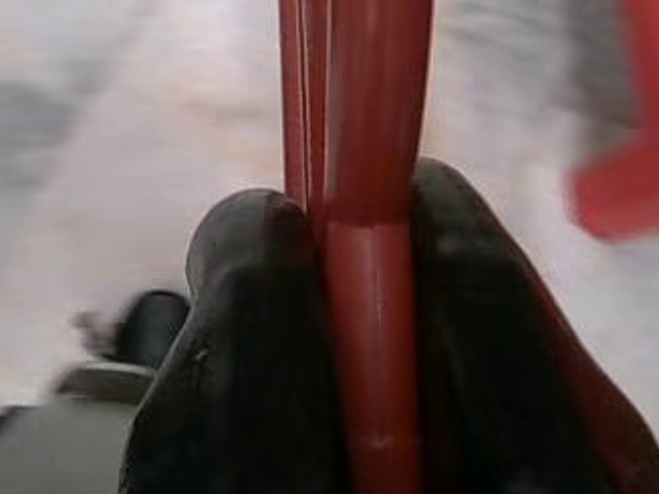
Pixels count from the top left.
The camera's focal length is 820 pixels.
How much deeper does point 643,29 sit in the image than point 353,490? 48.8cm
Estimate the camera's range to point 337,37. 6.9cm
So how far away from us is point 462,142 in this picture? 64.8cm
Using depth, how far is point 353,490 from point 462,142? 60.0cm
